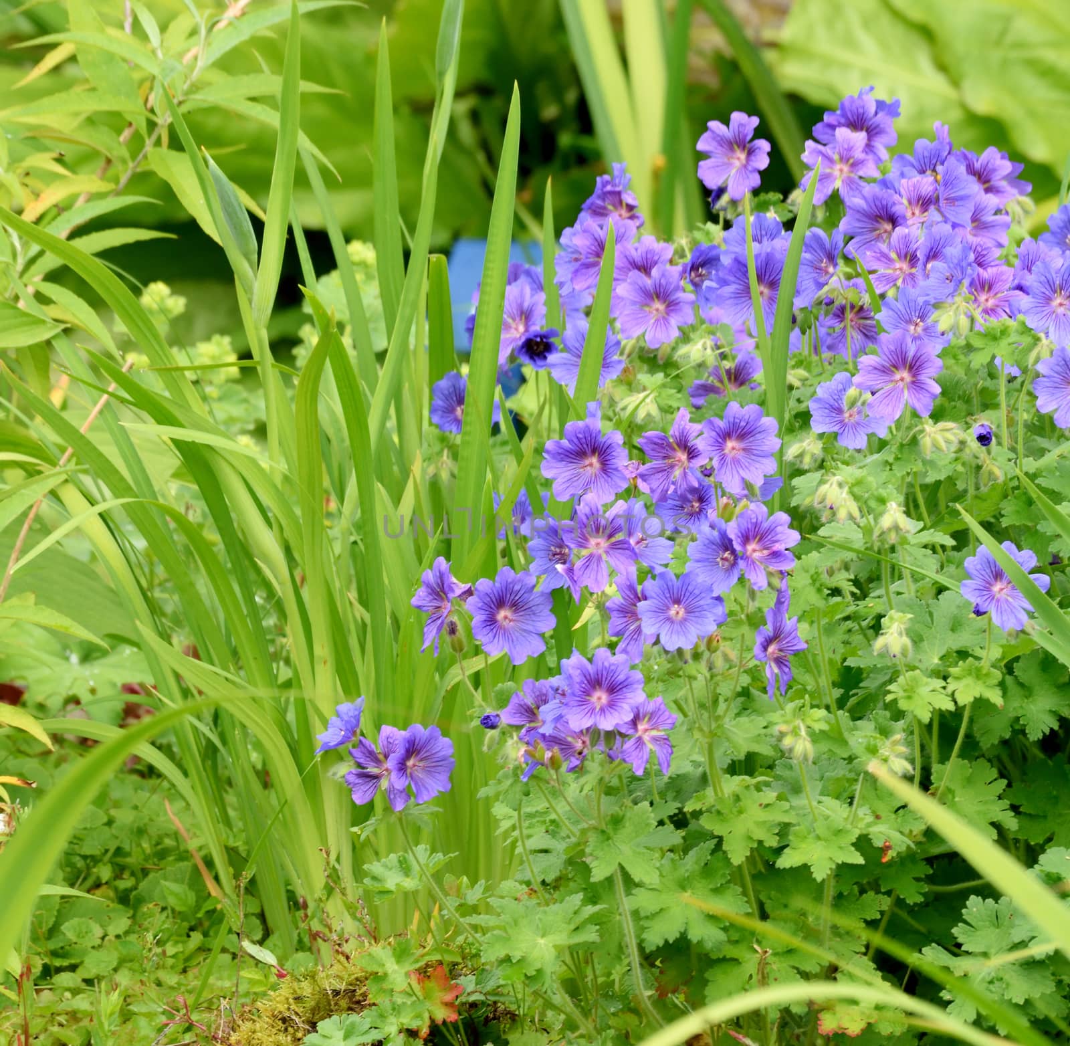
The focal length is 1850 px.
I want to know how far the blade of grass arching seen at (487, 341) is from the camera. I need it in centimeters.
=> 92.8 cm
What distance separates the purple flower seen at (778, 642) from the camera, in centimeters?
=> 78.1 cm
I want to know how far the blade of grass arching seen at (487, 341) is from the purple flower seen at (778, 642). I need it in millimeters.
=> 241 mm
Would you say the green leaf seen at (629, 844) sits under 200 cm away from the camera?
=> yes
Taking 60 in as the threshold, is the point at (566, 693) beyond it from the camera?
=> no
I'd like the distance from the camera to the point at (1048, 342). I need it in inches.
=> 33.8 in
